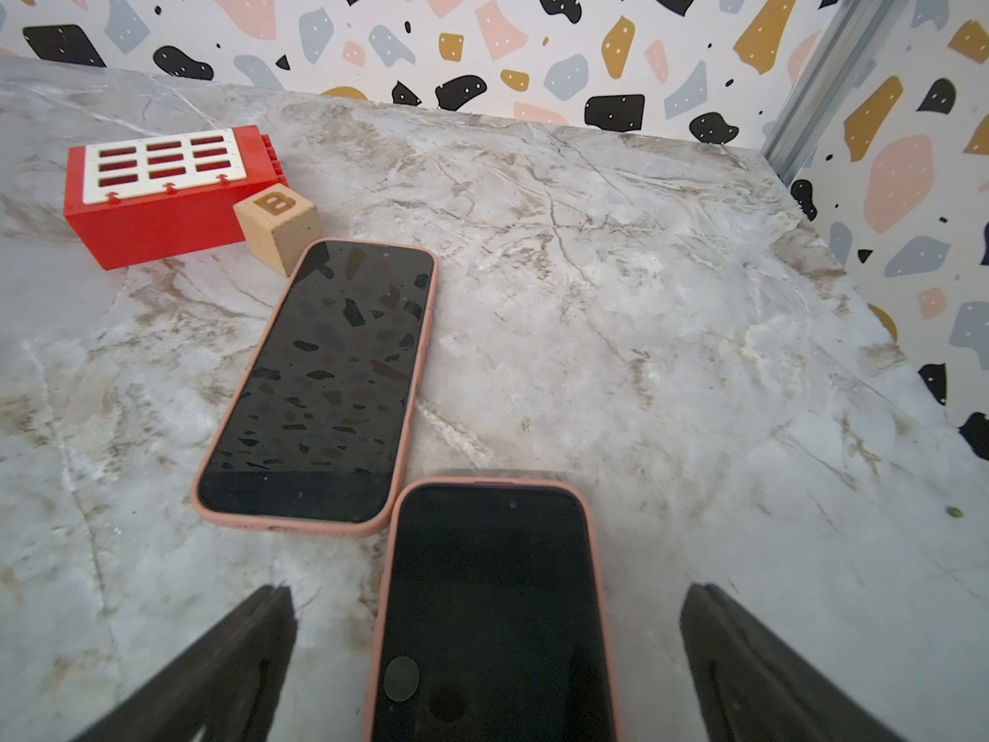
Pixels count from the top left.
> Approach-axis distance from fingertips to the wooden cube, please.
About 0.160 metres
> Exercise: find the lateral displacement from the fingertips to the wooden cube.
0.113 metres left
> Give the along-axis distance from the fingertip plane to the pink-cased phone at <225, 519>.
About 0.045 metres
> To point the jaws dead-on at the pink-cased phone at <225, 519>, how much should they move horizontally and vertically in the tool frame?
0.094 metres left; 0.021 metres down
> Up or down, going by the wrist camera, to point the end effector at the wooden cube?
Up
